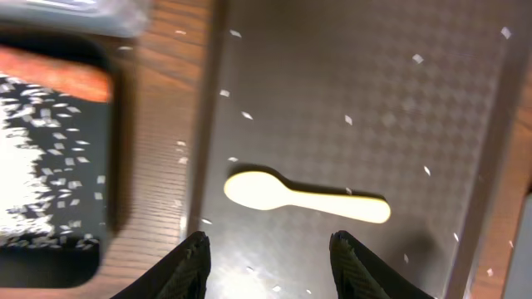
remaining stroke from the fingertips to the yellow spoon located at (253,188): 13 centimeters
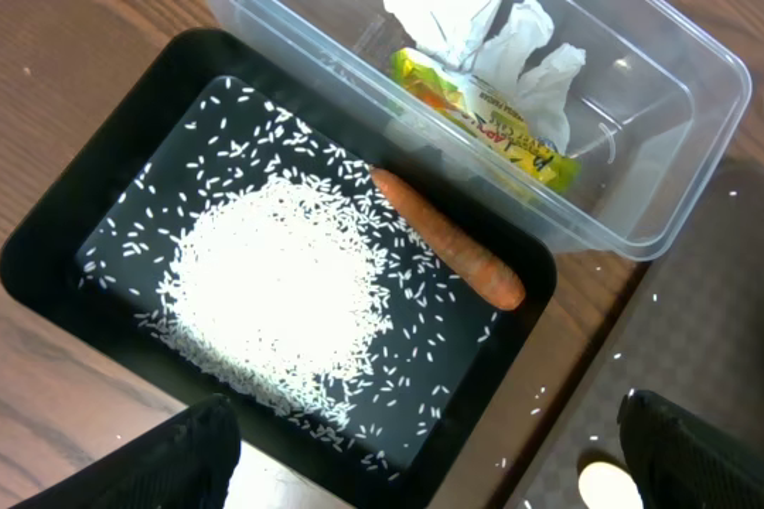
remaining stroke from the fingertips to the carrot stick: 19 centimeters
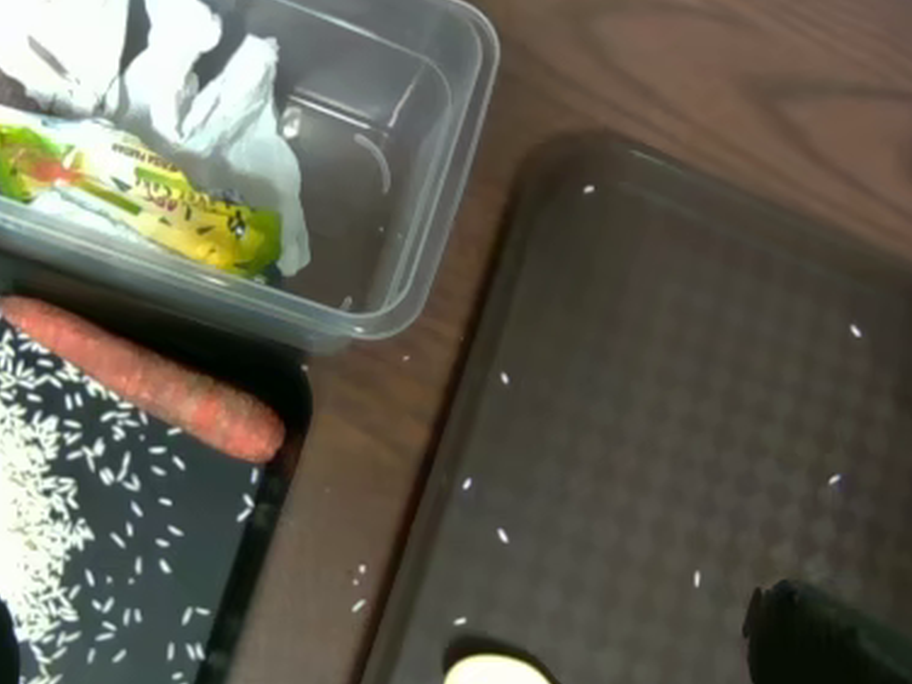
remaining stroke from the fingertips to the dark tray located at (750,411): 26 centimeters
